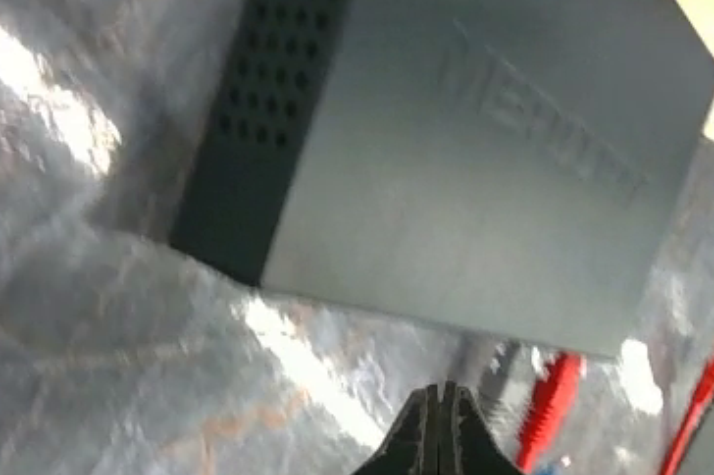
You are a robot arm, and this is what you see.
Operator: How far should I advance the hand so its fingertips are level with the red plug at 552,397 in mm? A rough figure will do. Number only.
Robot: 64
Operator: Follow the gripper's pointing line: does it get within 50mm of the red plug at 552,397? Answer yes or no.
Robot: No.
